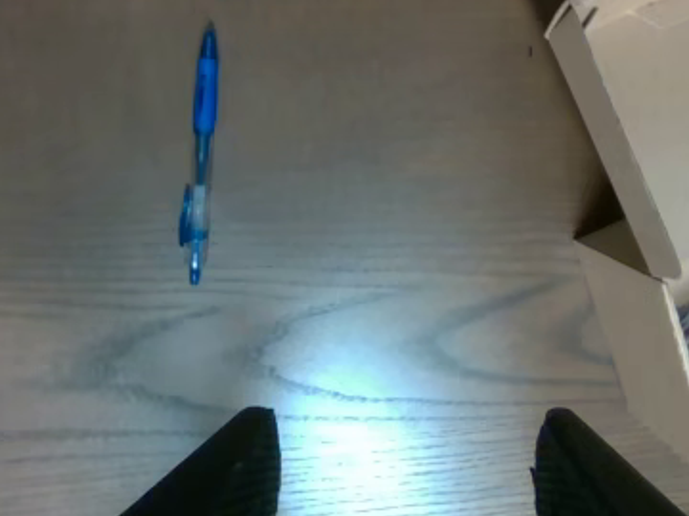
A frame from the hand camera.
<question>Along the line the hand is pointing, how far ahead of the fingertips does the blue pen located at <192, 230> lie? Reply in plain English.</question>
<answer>In the pointing direction, the distance still to close between the jaws and the blue pen located at <192, 230> is 24.7 centimetres.</answer>
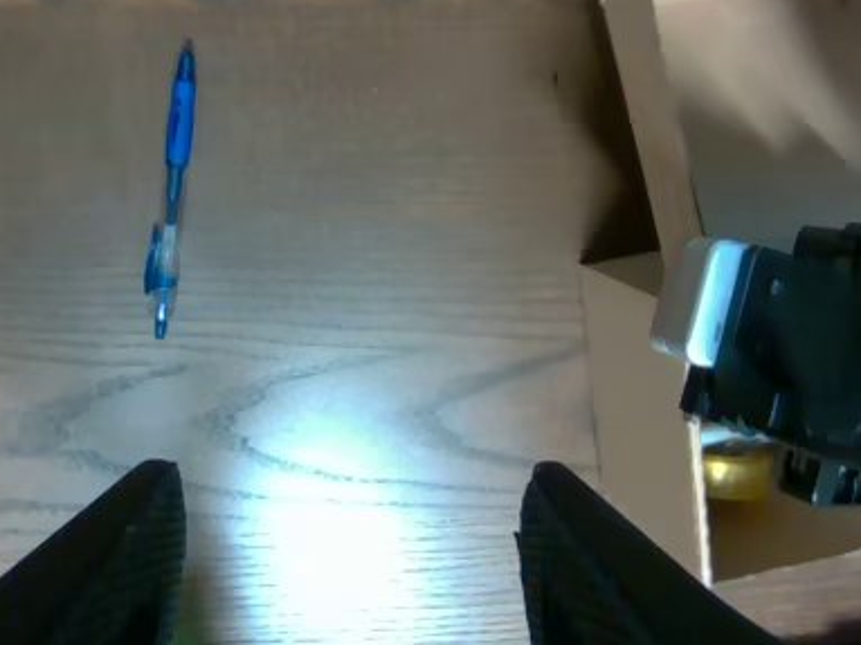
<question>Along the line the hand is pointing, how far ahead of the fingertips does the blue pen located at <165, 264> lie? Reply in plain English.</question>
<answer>In the pointing direction, the distance still to close between the jaws and the blue pen located at <165, 264> is 25.5 centimetres.</answer>
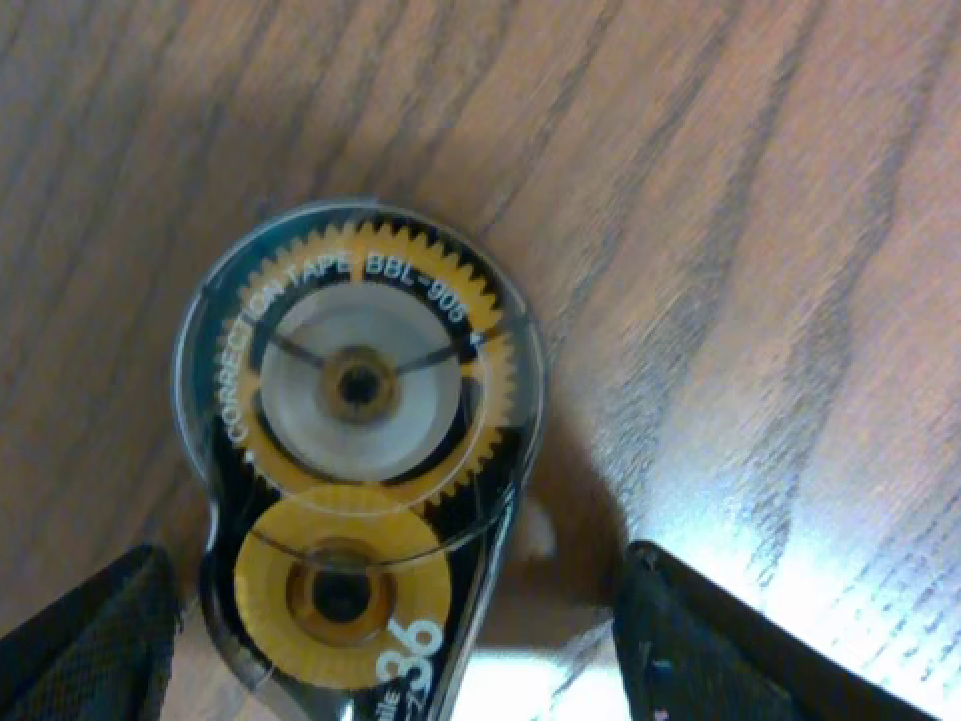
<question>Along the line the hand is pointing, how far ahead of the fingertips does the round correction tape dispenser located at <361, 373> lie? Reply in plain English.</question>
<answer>In the pointing direction, the distance still to close between the jaws and the round correction tape dispenser located at <361, 373> is 0.6 centimetres.</answer>
